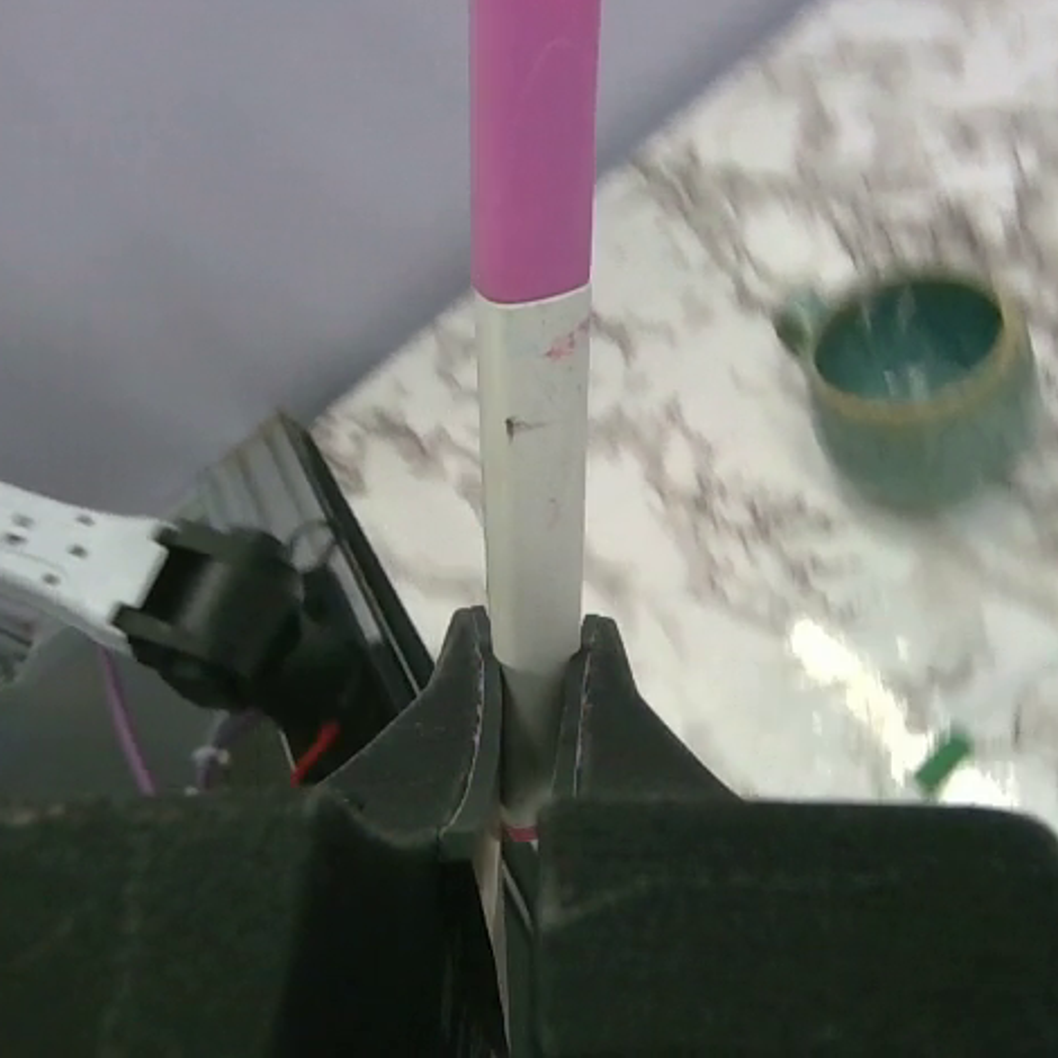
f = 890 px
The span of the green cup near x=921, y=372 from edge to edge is 0.096 m.
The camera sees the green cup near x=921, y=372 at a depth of 0.474 m.
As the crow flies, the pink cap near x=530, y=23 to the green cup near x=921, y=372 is 0.442 m.
